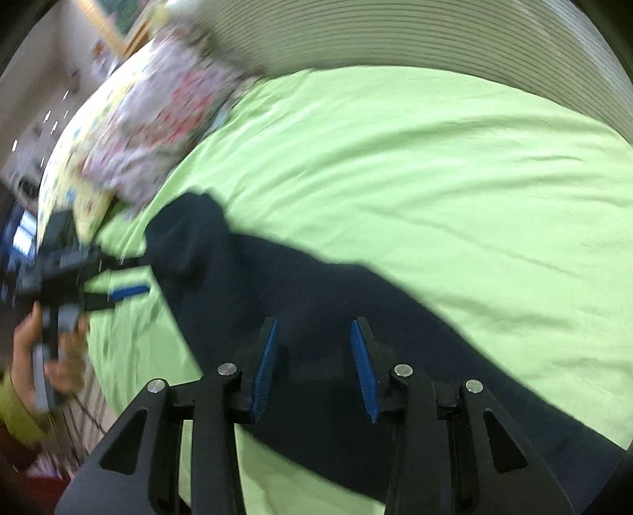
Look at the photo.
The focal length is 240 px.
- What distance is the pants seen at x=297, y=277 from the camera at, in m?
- 0.205 meters.
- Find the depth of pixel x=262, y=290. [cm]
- 20.8 centimeters.
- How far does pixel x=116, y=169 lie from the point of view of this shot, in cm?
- 36.8 centimeters.
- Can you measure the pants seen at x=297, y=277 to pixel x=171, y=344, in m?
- 0.190 meters.
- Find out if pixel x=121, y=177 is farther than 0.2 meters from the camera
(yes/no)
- Yes.
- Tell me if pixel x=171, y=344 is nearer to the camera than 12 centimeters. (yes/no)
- No.
